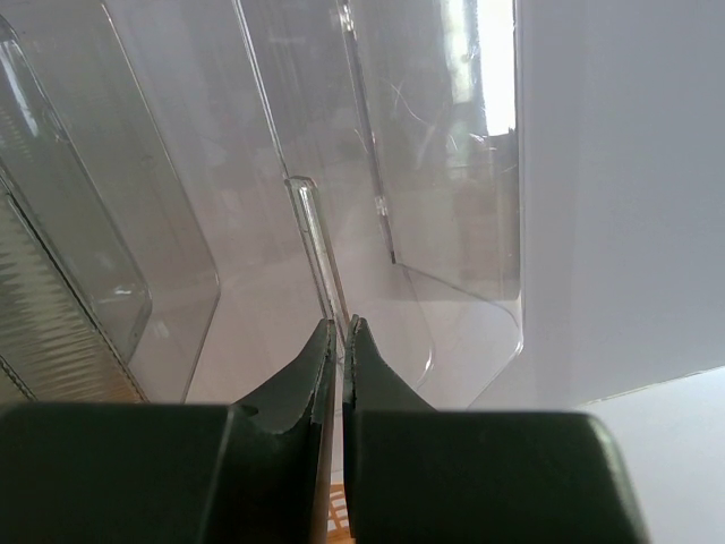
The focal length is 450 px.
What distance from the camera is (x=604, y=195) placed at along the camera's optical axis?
0.492 metres

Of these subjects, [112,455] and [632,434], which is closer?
[112,455]

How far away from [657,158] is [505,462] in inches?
22.10

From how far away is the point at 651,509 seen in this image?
53.6 centimetres

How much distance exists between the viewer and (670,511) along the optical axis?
1.749 ft

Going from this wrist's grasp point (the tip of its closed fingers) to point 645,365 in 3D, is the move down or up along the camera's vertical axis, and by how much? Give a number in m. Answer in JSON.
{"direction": "down", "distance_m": 0.113}

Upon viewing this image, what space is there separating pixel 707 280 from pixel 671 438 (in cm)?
22.5

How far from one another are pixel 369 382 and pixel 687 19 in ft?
1.662

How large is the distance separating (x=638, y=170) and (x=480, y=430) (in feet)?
1.810

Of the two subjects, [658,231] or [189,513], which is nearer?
[189,513]

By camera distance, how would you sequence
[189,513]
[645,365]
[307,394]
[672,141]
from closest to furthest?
[189,513] < [307,394] < [672,141] < [645,365]

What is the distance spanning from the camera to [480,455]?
0.032 meters

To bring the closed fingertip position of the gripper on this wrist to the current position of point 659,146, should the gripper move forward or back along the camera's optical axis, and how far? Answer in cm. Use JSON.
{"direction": "forward", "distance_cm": 32.1}

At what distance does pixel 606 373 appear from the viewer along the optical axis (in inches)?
25.68

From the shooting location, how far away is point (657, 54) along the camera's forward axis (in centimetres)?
42.0

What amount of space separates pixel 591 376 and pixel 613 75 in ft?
1.384

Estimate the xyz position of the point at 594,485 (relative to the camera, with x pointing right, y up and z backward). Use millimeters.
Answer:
(16, -14, -30)

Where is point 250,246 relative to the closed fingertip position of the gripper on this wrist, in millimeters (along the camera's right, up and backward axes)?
(-113, 51, -323)

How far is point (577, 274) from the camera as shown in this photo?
54.4 centimetres

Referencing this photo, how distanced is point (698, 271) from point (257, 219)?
0.561m

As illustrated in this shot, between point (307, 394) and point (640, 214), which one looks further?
point (640, 214)

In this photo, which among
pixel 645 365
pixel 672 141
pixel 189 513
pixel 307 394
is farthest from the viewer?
pixel 645 365

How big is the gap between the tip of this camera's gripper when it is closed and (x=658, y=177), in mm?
496

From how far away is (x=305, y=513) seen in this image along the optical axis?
6.8 centimetres

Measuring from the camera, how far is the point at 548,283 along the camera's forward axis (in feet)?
1.786

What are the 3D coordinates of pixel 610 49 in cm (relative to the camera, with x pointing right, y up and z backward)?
(23.1, 21.5, -41.0)

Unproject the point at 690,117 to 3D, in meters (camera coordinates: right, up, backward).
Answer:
(0.342, 0.168, -0.457)
